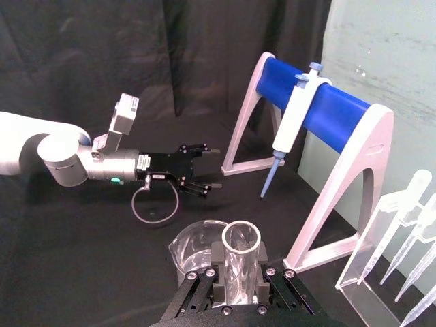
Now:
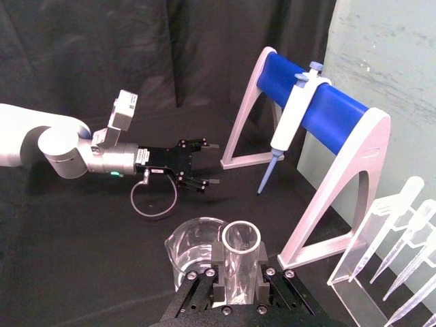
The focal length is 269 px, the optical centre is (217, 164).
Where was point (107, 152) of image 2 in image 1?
[107, 158]
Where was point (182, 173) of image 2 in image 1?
[183, 178]
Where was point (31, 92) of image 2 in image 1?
[30, 104]
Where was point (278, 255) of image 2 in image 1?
[284, 259]
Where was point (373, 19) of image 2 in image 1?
[366, 26]
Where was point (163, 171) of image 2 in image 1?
[164, 176]
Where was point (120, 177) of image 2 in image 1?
[121, 184]
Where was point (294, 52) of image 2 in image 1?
[290, 60]
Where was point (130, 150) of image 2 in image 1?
[131, 156]
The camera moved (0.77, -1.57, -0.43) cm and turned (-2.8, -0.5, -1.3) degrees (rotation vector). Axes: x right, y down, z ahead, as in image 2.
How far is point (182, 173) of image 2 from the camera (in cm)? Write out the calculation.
Match in image 1: (183, 178)
Lens distortion: small
Without the rotation = (183, 178) rotated by (2.8, 0.5, 1.3) degrees = (185, 164)
Disparity in y = 164 - 173 = -9 px, too small to triangulate
Depth by eye ~ 46.5 cm
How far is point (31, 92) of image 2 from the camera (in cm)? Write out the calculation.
Match in image 1: (30, 104)
Lens distortion: small
Without the rotation = (30, 104) rotated by (2.8, 0.5, 1.3) degrees = (33, 86)
Disparity in y = 86 - 92 = -6 px, too small to triangulate
Depth by eye ~ 73.4 cm
